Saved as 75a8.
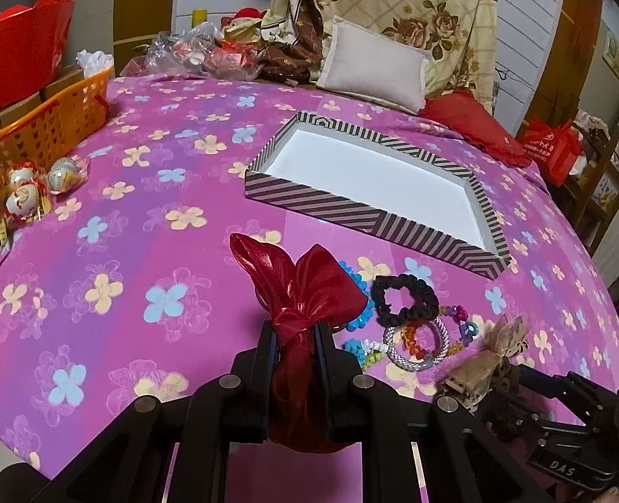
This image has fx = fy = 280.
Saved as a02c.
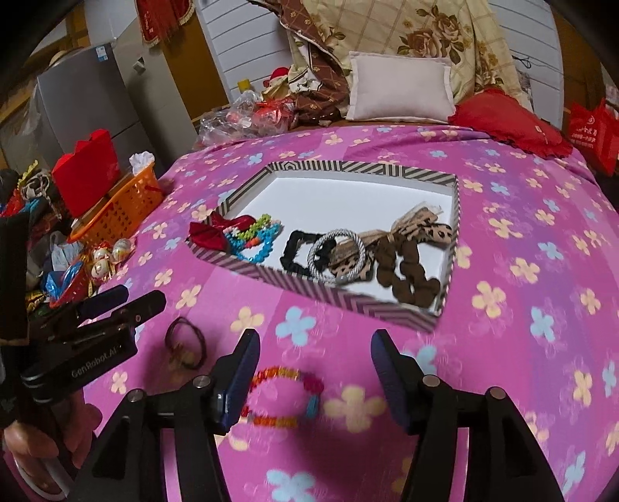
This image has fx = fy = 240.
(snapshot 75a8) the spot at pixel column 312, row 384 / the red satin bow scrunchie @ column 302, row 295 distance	47 millimetres
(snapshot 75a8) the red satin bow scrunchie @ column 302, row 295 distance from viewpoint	129 millimetres
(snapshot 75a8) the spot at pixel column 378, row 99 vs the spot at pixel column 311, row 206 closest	the spot at pixel column 311, row 206
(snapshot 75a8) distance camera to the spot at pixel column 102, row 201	260 millimetres
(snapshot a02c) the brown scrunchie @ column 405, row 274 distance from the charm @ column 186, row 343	244 millimetres
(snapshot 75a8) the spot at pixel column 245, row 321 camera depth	204 millimetres
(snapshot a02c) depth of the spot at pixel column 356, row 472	126 millimetres
